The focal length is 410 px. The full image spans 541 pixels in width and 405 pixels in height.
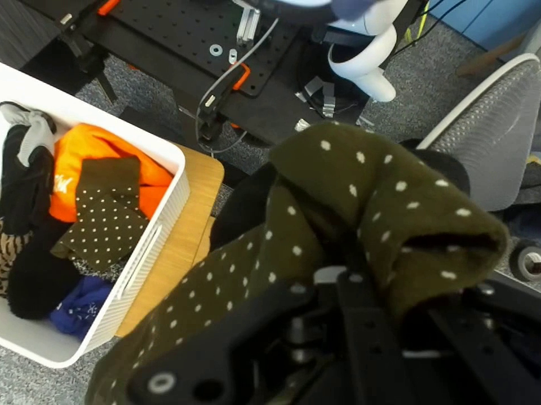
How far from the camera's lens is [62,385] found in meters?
1.257

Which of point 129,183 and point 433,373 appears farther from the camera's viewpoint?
point 129,183

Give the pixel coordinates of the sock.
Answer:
[218,293]

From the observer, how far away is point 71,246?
21.52 inches

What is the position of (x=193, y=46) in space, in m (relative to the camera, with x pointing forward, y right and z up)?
(0.643, -0.118, 0.241)

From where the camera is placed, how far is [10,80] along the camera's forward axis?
0.575 metres

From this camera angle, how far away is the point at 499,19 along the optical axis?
63.17 inches

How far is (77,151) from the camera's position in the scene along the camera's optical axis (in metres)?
0.624

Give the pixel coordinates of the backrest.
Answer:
[500, 135]

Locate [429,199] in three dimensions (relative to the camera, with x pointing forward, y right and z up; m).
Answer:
(0.123, 0.048, 0.001)

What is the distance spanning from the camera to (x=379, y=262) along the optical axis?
125 millimetres

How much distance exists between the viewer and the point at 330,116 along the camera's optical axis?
0.649m

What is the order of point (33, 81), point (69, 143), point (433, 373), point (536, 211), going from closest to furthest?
point (433, 373) < point (33, 81) < point (69, 143) < point (536, 211)

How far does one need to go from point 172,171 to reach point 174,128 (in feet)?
2.878

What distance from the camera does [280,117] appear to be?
64.1 cm

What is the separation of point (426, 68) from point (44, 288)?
1.656 m

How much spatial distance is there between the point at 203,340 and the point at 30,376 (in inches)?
56.50

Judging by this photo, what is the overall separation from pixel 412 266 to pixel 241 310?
0.051 meters

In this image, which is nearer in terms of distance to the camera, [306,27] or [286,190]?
[286,190]
